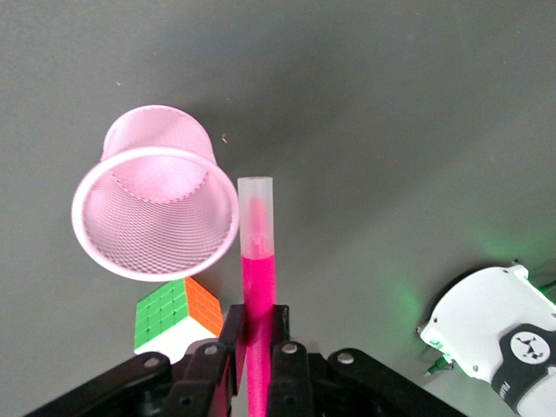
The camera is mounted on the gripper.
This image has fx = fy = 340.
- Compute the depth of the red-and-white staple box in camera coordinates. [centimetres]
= no red-and-white staple box visible
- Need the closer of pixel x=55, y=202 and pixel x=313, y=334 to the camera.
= pixel x=55, y=202
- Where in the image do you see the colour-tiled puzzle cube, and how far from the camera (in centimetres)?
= x=181, y=314, 29.3 cm
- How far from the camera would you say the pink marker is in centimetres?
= 14.7
